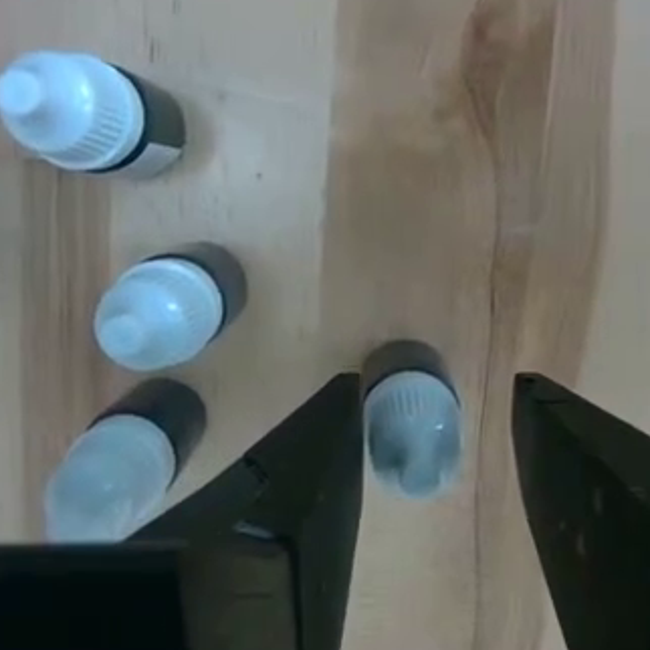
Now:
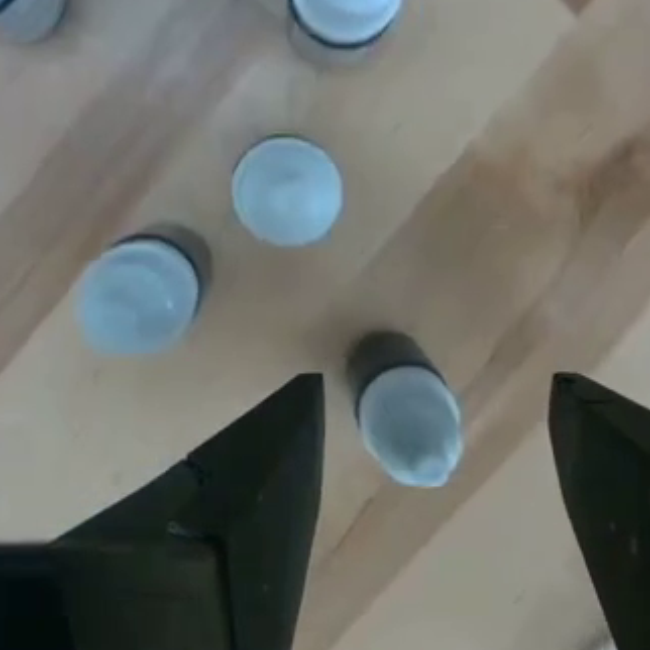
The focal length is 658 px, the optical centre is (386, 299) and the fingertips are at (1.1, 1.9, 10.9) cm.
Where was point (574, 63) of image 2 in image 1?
[367, 2]
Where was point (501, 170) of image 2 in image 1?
[372, 144]
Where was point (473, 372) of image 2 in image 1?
[484, 330]
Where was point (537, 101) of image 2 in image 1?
[358, 59]
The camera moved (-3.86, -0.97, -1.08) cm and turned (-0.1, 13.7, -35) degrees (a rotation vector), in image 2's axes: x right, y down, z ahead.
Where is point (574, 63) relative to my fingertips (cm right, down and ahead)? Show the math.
Match in image 1: (367, 2)
Lens distortion: small
Without the rotation = (367, 2) rotated by (0.1, -13.7, 35) degrees = (394, -4)
Shift in x = 394 − 574 = -180 px
Pixels from centre = 394 − 386 = 8 px
Depth = (focal length × move right − pixels from centre × move ahead) / shift = (658 × (-3.86) − 8 × (-1.08)) / (-180) = (-2539.88 − (-8.64)) / (-180) = -2531.24 / (-180) = 14.1 cm
Right of the camera = (x − centre x) × depth / focal length = (574 − 386) × 14.1 / 658 = 4.0 cm
Down from the camera = (y − centre y) × depth / focal length = (63 − 299) × 14.1 / 658 = -5.1 cm
Offset = (right, down, depth) − fingertips = (4.0, -5.1, 14.1) − (1.1, 1.9, 10.9) = (2.9, -7.0, 3.2) cm
Between the fingers? no
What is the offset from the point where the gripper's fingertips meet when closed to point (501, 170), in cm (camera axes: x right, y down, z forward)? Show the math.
Match in image 1: (372, 144)
Lens distortion: small
Without the rotation = (372, 144) rotated by (0.1, -13.7, 35) degrees = (316, 114)
Shift in x = 316 − 501 = -185 px
Pixels from centre = 316 − 386 = -70 px
Depth = (focal length × move right − pixels from centre × move ahead) / shift = (658 × (-3.86) − (-70) × (-1.08)) / (-185) = (-2539.88 − 75.6) / (-185) = -2615.48 / (-185) = 14.1 cm
Right of the camera = (x − centre x) × depth / focal length = (501 − 386) × 14.1 / 658 = 2.5 cm
Down from the camera = (y − centre y) × depth / focal length = (170 − 299) × 14.1 / 658 = -2.8 cm
Offset = (right, down, depth) − fingertips = (2.5, -2.8, 14.1) − (1.1, 1.9, 10.9) = (1.4, -4.7, 3.2) cm
Between the fingers? no
